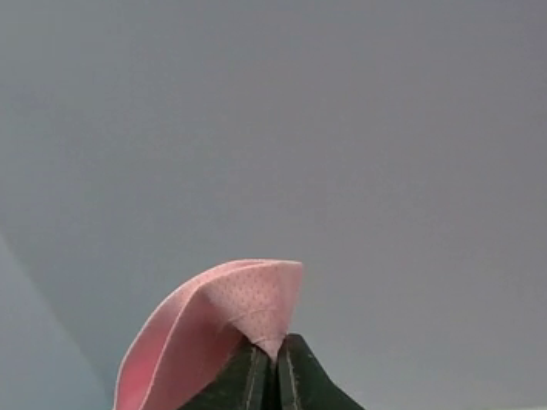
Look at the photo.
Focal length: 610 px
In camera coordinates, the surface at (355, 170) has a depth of 0.770m.
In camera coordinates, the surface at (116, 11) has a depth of 0.756m.
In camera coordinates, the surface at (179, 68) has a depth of 0.768m.
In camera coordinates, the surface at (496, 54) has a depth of 0.655m.
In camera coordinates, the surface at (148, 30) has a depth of 0.754m.
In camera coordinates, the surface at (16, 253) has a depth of 1.040m.
